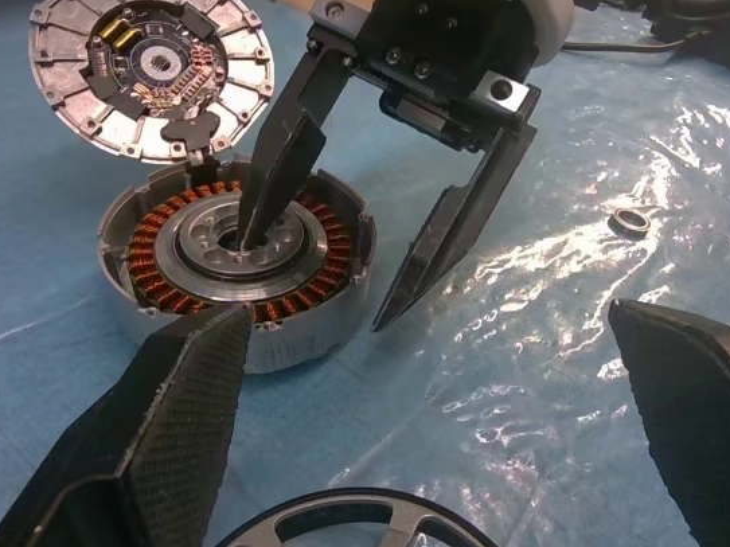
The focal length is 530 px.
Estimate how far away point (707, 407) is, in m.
0.07
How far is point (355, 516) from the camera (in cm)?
13.7
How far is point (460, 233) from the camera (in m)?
0.16
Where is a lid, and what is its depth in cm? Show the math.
Pixel: (151, 59)
Edge pixels: (31, 60), (272, 60)
Apparent span = 272 - 31 = 241 px
Actual span ≈ 9.1 cm
Distance = focal length × actual span / apparent span = 530 × 9.1 / 241 = 20.0 cm
